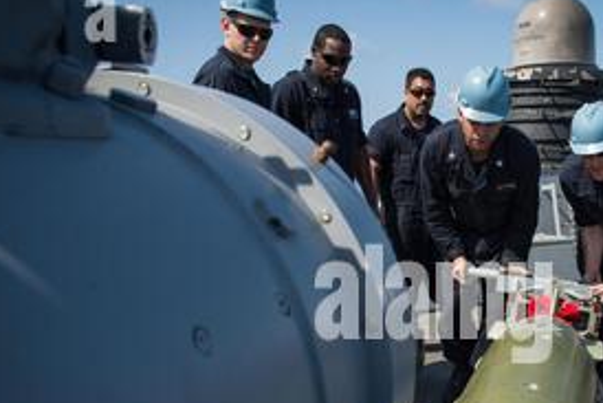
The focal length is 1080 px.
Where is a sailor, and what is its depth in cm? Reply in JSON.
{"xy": [478, 199], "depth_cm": 496.9}
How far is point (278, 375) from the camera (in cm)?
241.9
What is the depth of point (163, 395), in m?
2.223
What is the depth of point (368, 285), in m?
2.704
